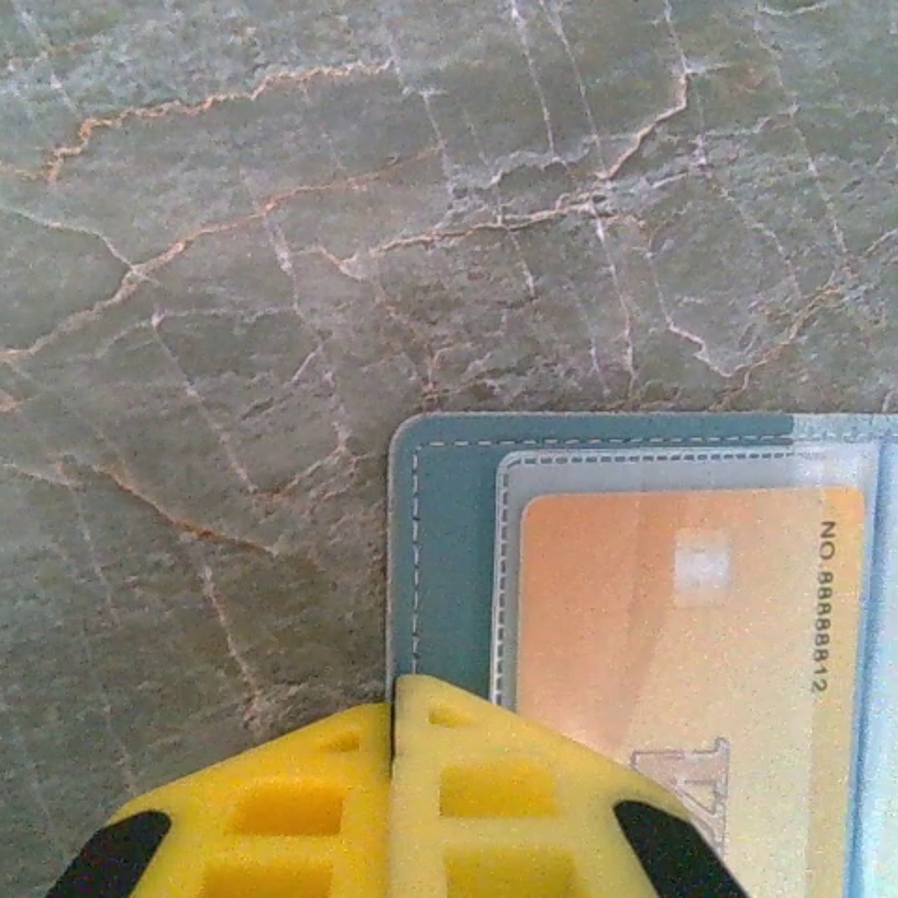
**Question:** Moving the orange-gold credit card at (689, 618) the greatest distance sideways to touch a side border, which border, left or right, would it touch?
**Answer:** left

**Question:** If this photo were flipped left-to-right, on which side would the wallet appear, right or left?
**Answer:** left

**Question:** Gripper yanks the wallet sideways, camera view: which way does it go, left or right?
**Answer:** left

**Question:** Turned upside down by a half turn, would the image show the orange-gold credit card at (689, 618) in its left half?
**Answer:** yes

